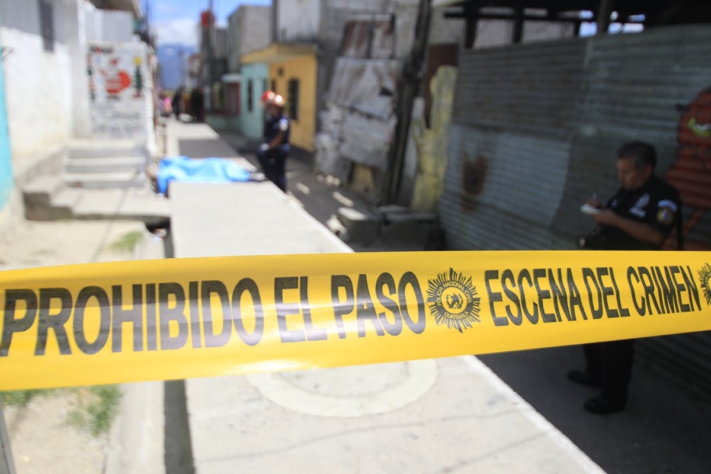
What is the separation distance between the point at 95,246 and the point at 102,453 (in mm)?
3324

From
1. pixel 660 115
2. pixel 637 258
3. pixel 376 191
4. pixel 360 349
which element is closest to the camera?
pixel 360 349

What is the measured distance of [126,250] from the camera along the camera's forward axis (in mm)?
5320

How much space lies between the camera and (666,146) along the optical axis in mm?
4387

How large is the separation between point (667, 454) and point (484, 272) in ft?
7.40

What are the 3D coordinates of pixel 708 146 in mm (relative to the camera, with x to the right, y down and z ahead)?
(2730, -702, 4016)

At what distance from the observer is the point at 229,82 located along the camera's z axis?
101 feet

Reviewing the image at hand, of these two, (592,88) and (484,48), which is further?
(484,48)

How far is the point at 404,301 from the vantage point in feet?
6.81

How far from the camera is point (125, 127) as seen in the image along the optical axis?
371 inches

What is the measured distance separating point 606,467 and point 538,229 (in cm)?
312

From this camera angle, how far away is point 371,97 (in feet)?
38.6

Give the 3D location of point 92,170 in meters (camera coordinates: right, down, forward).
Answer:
(-3.87, -0.97, 7.64)

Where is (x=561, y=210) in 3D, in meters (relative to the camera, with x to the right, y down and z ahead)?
(2.20, -0.29, 5.55)

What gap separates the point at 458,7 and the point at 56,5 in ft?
20.6

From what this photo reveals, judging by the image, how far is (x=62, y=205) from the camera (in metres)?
5.95

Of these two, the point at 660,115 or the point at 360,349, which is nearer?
the point at 360,349

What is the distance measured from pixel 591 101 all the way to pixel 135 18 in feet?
64.1

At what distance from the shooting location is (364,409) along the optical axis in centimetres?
266

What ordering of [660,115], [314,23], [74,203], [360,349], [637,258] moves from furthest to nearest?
[314,23], [74,203], [660,115], [637,258], [360,349]

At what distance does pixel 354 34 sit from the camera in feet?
46.1

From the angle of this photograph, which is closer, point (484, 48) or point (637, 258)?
point (637, 258)

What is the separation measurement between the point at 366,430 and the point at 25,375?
147 centimetres
